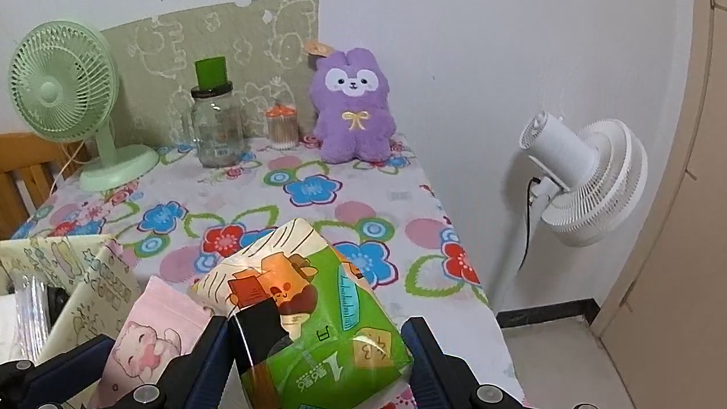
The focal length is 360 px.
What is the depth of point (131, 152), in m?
0.630
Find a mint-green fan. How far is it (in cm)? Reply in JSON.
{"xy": [62, 71], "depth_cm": 38.7}
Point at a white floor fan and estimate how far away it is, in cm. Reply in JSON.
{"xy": [591, 186], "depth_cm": 51.3}
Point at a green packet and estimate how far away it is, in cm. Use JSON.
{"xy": [338, 361], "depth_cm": 10.1}
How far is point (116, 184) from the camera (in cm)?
56.2
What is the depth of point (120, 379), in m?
0.125
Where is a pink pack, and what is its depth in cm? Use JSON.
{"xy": [164, 324], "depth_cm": 13.7}
